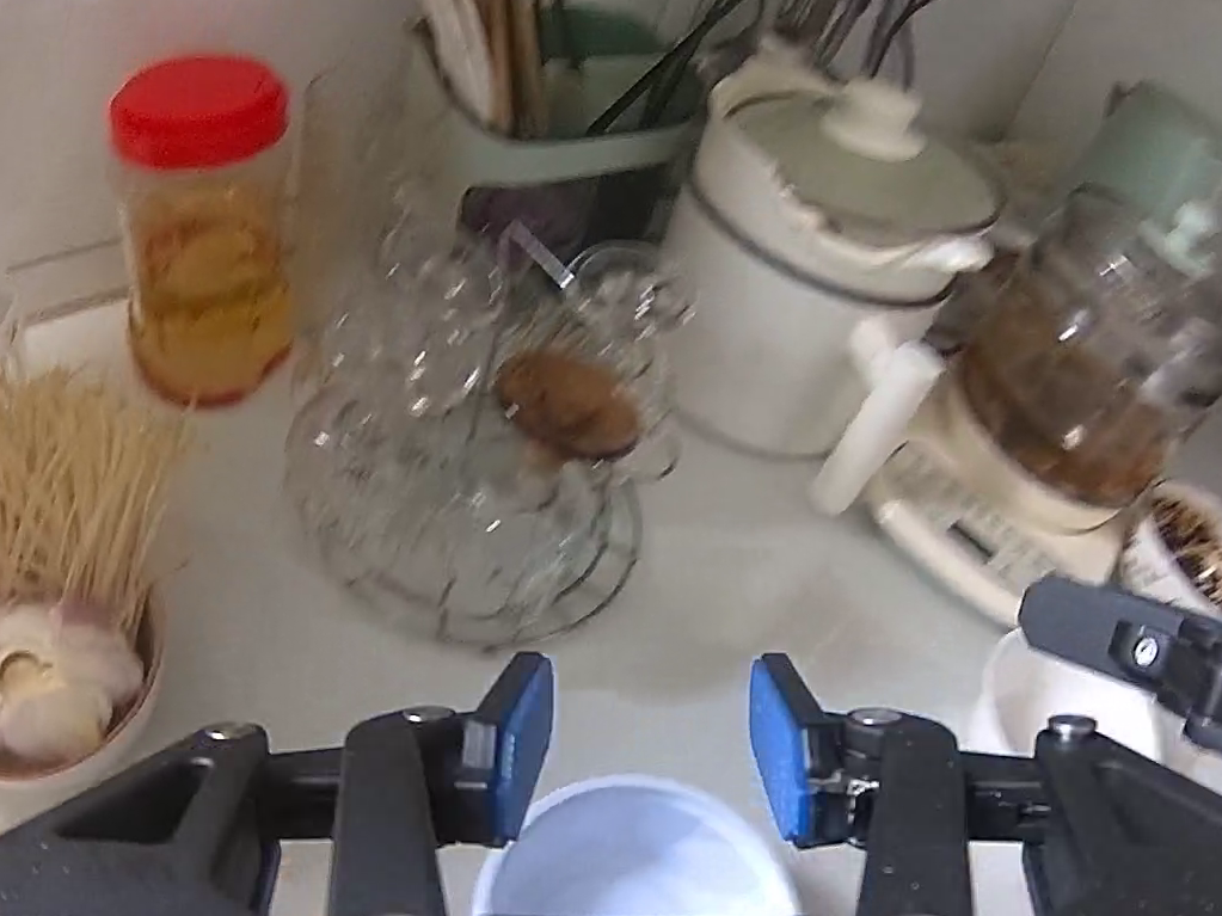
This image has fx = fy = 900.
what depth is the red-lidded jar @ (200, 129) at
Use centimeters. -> Around 35.6 cm
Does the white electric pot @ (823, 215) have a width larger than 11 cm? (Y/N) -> Y
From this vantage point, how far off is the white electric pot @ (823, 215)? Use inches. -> Around 17.2 in
